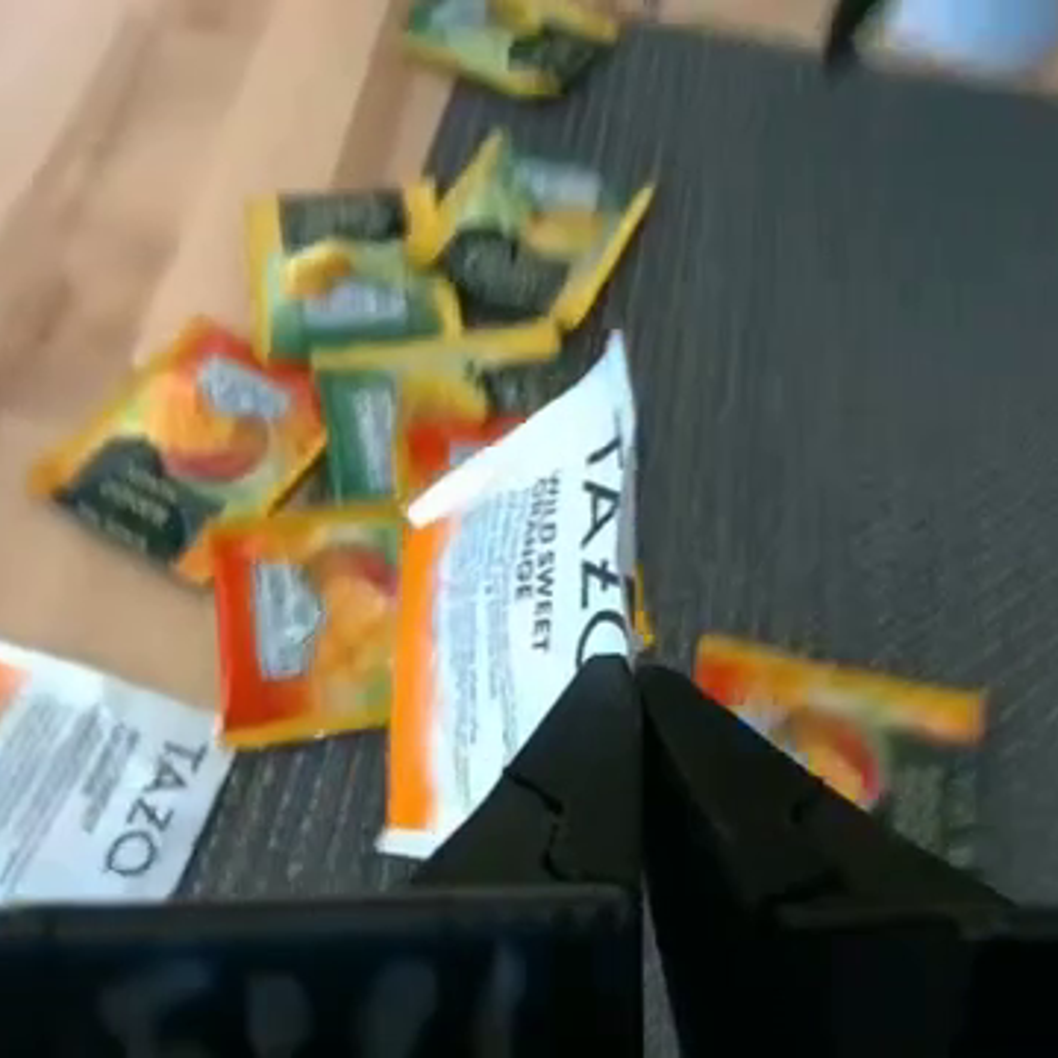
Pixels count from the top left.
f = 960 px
1. How wide should I open the fingers to get around the mango sachet at (192, 454) in centimetres?
6.9
2. Tell me the distance from the viewpoint to the mango sachet at (192, 454). Answer in centimetres.
27.5
